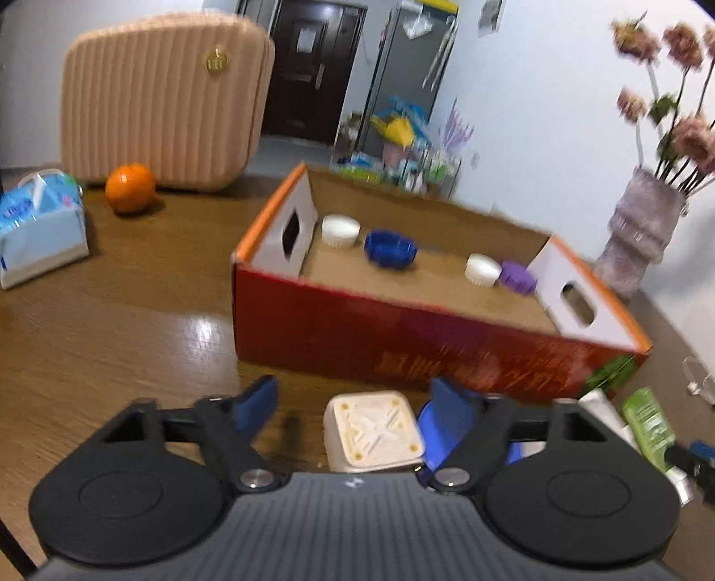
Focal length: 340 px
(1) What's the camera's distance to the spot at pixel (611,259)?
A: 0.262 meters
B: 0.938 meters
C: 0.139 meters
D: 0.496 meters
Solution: D
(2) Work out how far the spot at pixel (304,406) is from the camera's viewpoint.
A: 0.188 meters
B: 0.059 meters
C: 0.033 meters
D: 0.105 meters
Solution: A
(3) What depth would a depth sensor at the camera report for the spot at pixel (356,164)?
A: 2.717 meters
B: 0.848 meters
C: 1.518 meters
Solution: A
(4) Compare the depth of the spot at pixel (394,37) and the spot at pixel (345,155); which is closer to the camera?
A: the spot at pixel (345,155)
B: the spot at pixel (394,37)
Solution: B
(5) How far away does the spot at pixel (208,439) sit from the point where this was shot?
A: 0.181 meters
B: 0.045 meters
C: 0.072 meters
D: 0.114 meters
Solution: C
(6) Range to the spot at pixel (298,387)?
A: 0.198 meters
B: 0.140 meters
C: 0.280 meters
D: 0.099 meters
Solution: A
